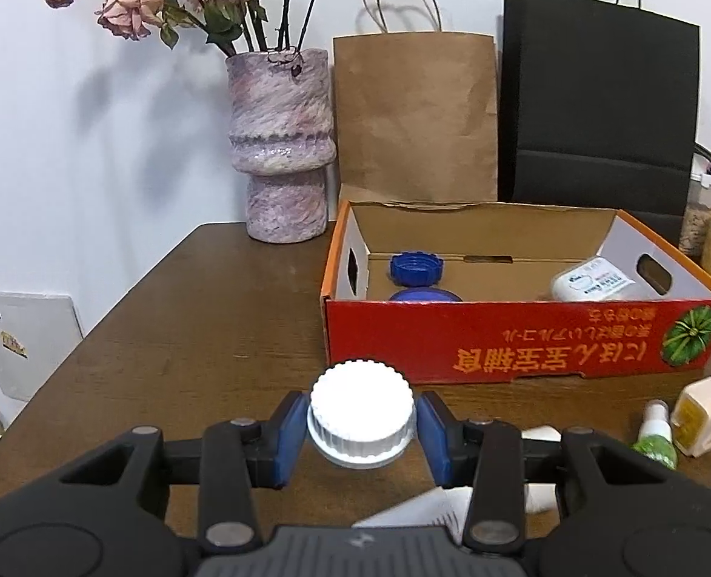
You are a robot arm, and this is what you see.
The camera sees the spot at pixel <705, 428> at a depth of 8.4 in.
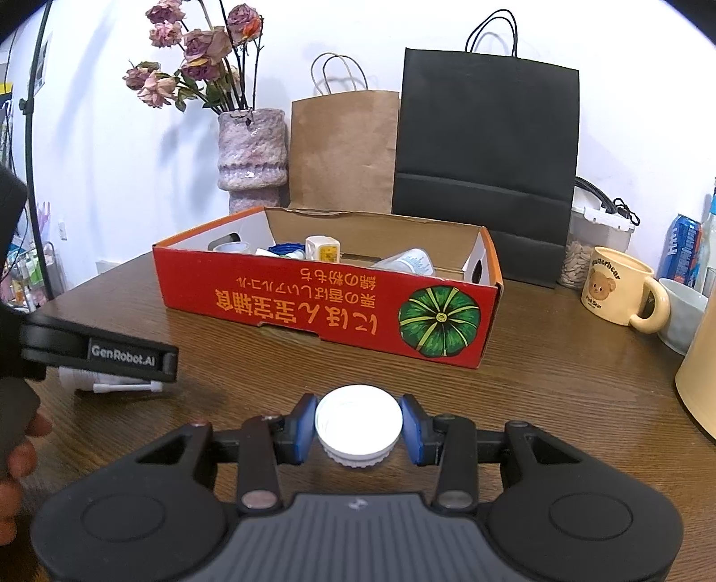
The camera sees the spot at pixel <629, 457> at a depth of 6.2 in.
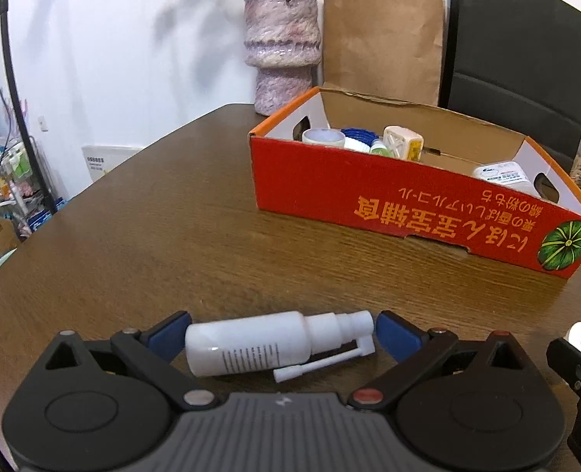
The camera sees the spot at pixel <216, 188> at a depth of 11.5 in.
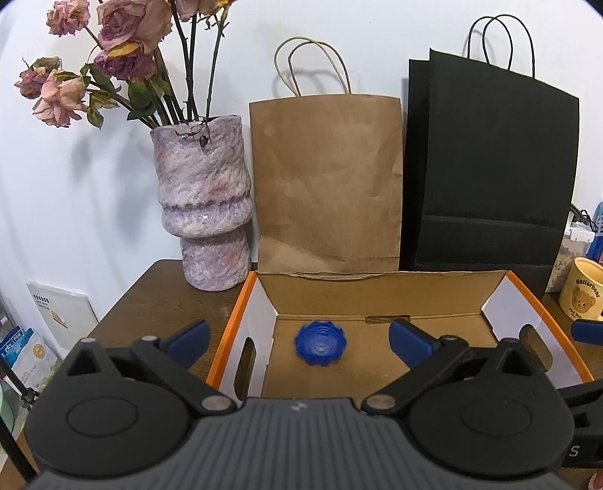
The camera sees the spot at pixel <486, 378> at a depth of 2.4 in.
